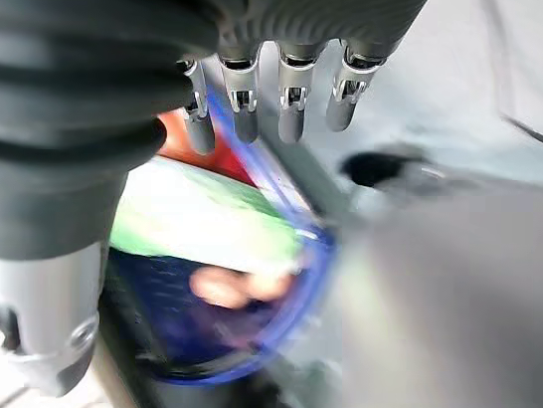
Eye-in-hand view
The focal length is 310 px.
Is the point at [78, 199] or is the point at [194, 190] the farther one from the camera?
Answer: point at [194, 190]
The point at [245, 365] and the point at [266, 232]: which of them is farther from the lens?
Answer: point at [266, 232]
Is the point at [159, 398] nearer the camera than the point at [170, 13], or is it the reverse?
Answer: point at [170, 13]
